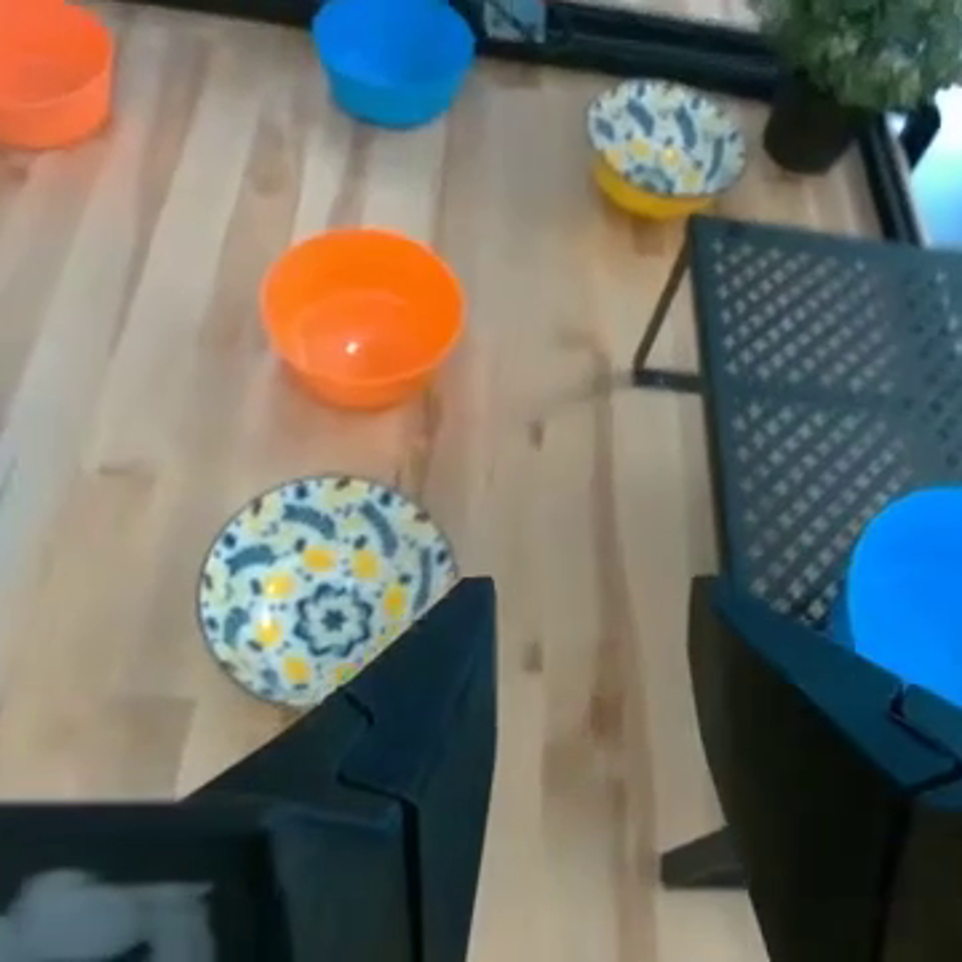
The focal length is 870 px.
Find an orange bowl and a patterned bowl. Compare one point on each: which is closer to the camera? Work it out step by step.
Orange bowl: at (359, 289), depth ≈ 56.0 cm
Patterned bowl: at (330, 565), depth ≈ 46.2 cm
Depths: 46.2 < 56.0
Closer to the camera: patterned bowl
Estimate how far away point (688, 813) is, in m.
0.442
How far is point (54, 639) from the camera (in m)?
0.433
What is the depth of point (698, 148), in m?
0.657
